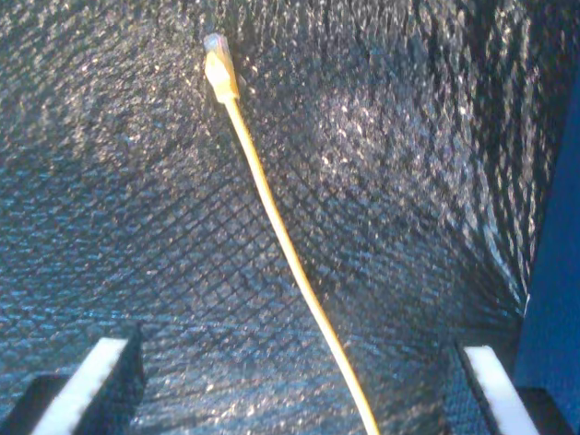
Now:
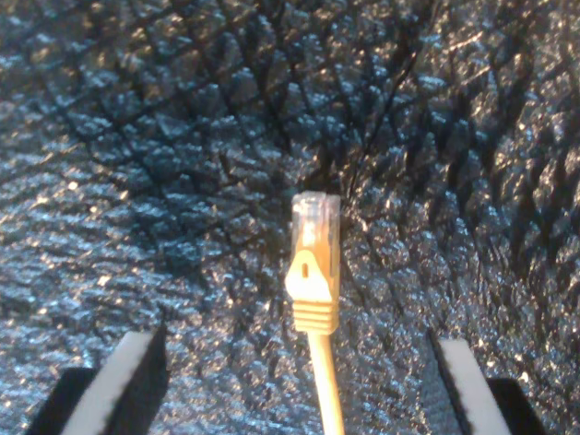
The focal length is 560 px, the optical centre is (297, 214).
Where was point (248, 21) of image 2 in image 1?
out of view
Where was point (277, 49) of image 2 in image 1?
out of view
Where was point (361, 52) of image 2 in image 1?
out of view
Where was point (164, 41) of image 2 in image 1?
out of view
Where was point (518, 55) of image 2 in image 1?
out of view
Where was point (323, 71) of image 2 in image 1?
out of view
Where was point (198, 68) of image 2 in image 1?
out of view
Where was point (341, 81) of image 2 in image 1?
out of view
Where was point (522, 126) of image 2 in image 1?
out of view
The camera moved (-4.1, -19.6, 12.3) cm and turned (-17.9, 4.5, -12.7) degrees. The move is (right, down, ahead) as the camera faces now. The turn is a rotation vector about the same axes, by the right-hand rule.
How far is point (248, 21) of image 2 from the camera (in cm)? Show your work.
Match in image 1: out of view, so can't triangulate
Depth by eye ≈ 12.2 cm
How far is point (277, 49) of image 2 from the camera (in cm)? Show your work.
Match in image 1: out of view, so can't triangulate
Depth by eye ≈ 12.5 cm
